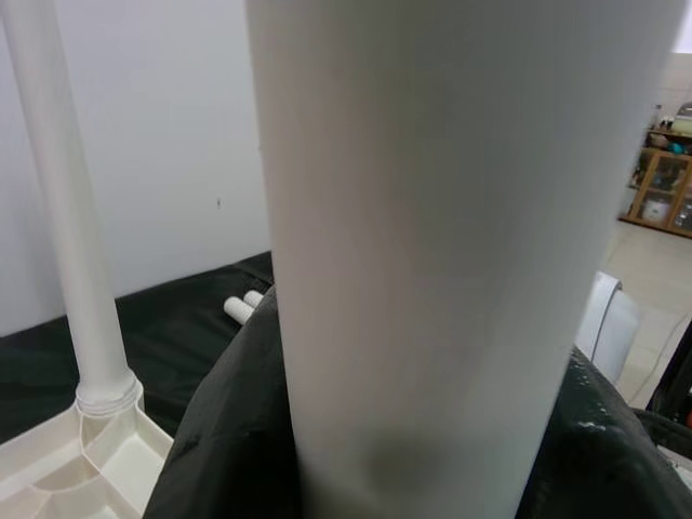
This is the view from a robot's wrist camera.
Camera-to-surface at (98, 462) range?
Options: 167 mm | 358 mm
358 mm
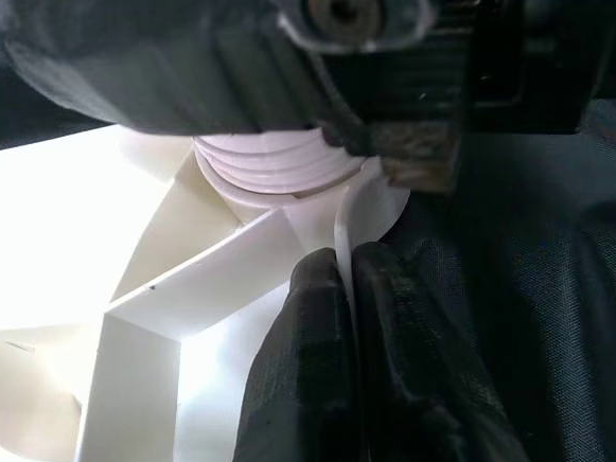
Camera-to-tabletop at (563, 301) range?
Options: 56 mm | 111 mm | 29 mm | 217 mm
111 mm
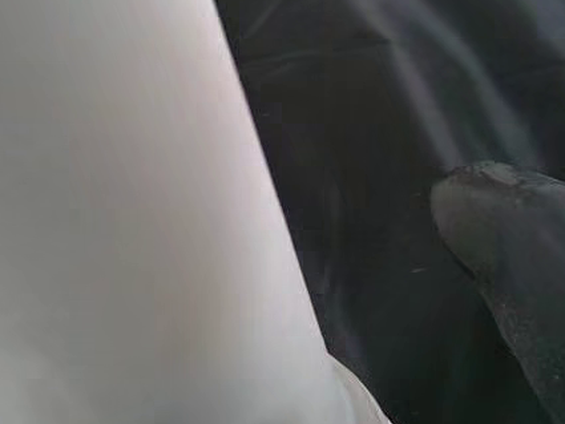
Camera-to-leg at (41, 174) range?
Options: 235 mm | 113 mm | 54 mm
54 mm
